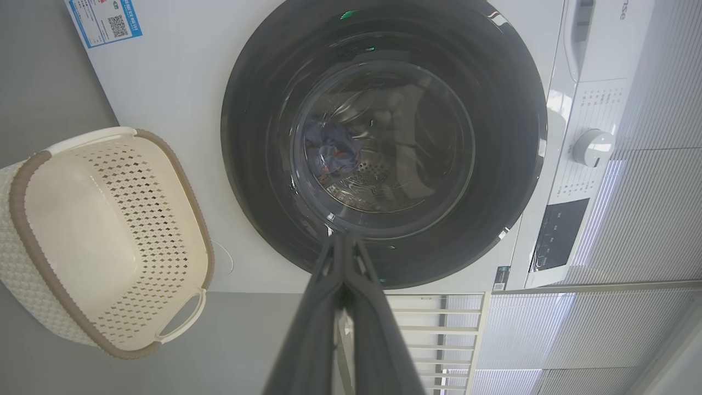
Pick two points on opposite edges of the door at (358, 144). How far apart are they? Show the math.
True span ≈ 44.0 cm
Endpoints: (222, 144), (538, 144)
Span in pixels = 538 - 222 = 316 px
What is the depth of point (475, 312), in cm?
139.1
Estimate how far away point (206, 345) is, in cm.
63.0
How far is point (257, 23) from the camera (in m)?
0.34
